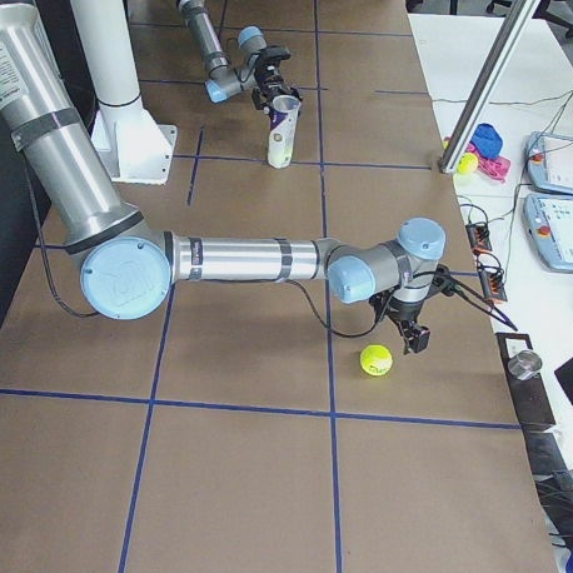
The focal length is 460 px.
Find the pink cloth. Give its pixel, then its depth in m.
(498, 168), 1.579 m
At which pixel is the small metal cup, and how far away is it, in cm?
(523, 364), 108.3 cm
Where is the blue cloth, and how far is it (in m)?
(486, 138), 1.679 m
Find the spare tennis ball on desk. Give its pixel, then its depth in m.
(468, 164), 1.548 m
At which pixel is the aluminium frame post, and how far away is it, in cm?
(522, 8), 102.9 cm
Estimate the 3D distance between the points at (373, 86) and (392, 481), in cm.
136.5
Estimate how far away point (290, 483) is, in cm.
92.8
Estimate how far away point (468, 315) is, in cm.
115.2
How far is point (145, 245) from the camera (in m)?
0.60
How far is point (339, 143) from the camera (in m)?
1.52
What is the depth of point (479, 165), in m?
1.57
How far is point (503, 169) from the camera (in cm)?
157.9
